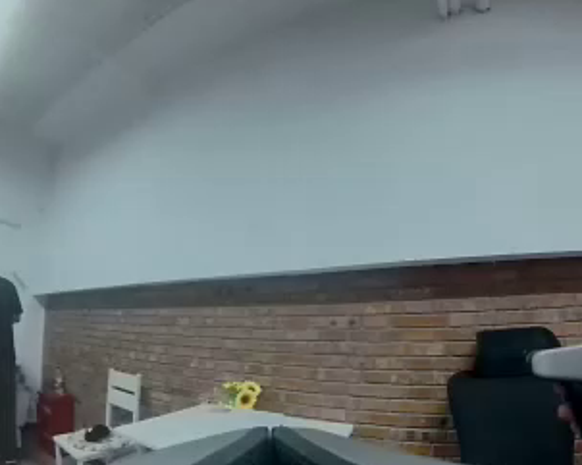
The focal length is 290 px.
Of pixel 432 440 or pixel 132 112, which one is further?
pixel 132 112

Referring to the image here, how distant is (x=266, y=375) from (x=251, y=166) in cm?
108.3

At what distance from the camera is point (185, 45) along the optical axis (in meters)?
1.986

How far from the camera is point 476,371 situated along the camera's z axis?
0.910m

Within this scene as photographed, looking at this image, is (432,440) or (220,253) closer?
(432,440)

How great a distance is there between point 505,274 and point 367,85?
1091 mm

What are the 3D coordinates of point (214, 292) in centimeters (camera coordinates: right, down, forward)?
(-43.1, 33.2, 157.5)

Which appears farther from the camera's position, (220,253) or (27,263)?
(27,263)

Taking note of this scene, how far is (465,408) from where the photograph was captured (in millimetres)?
809

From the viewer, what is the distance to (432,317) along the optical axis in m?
1.117

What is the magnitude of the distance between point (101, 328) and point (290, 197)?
1797 mm

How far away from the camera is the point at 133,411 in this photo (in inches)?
57.13

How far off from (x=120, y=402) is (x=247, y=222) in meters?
1.483

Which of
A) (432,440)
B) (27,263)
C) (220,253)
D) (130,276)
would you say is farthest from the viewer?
(27,263)

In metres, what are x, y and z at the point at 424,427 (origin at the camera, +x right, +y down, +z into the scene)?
(0.568, 0.774, 0.970)

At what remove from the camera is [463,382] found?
0.853m

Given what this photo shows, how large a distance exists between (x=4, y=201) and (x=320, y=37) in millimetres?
3239

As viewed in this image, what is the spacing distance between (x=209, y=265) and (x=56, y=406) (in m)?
2.002

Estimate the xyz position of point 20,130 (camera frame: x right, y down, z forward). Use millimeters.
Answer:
(-2918, -1267, 2450)

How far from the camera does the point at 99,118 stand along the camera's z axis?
2547 millimetres

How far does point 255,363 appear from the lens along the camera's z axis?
4.415ft

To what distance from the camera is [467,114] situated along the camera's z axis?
1.184 meters

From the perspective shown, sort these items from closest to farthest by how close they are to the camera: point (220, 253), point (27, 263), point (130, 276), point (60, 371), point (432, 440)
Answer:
point (432, 440), point (220, 253), point (130, 276), point (60, 371), point (27, 263)
